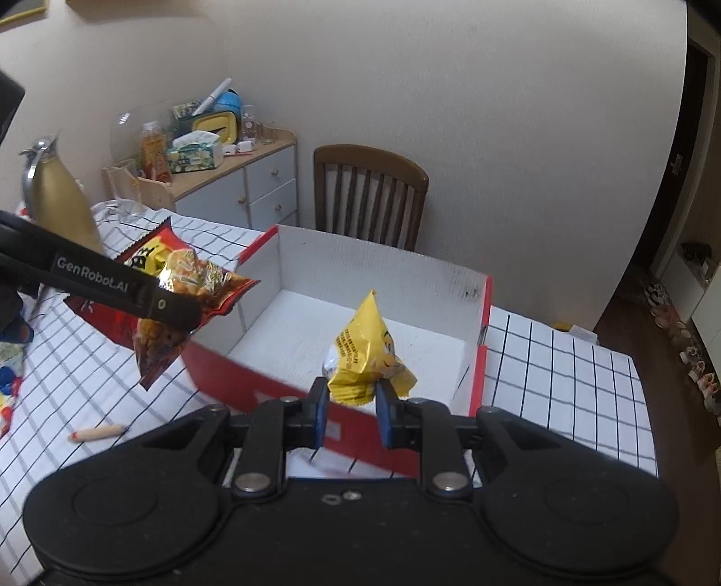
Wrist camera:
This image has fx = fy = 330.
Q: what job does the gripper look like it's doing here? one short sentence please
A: it seems to be moving snack packets into or out of an open box.
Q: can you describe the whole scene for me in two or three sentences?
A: a table with a white and dark checked cloth has an open red and white box on it, and a gripper is holding a yellow packet in front of the box. another gripper on the left has a shiny red and yellow packet. behind the table there's a slatted chair and a cabinet cluttered with household items, and some shoes are lined up on the floor at the right.
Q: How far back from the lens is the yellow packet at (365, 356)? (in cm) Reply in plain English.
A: Roughly 14.2 centimeters from the viewpoint.
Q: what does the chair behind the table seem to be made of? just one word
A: wood
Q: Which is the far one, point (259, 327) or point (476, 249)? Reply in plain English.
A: It would be point (476, 249).
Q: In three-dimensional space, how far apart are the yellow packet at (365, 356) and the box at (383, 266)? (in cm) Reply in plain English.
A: approx 27.4 centimeters
